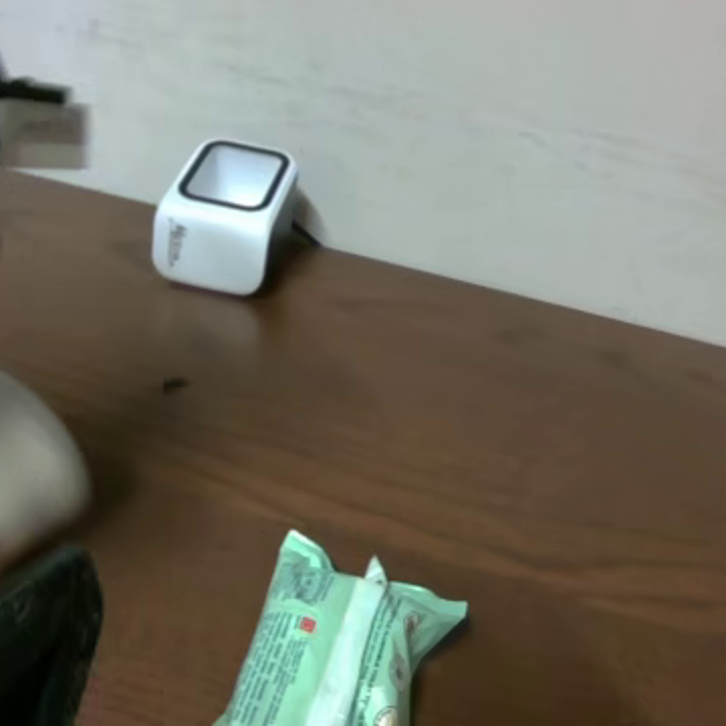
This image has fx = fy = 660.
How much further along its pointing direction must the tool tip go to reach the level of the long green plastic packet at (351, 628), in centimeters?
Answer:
10
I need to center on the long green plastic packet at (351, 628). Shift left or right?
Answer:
left
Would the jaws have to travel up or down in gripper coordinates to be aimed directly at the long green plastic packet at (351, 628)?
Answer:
down
